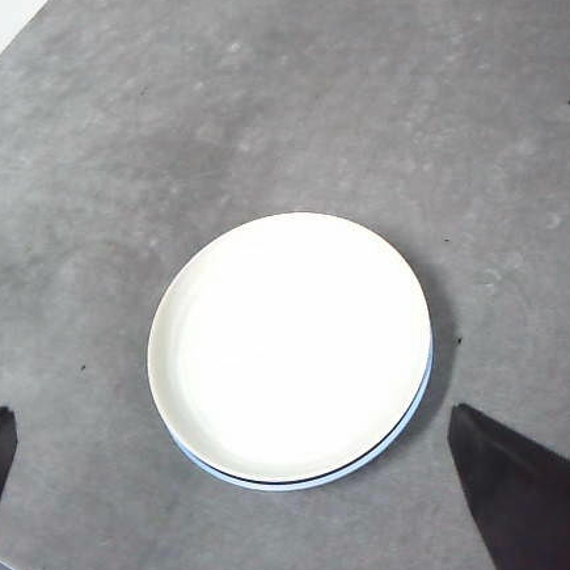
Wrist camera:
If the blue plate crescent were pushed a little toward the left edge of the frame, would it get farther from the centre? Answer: no
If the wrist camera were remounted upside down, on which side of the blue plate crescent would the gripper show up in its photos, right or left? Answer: right
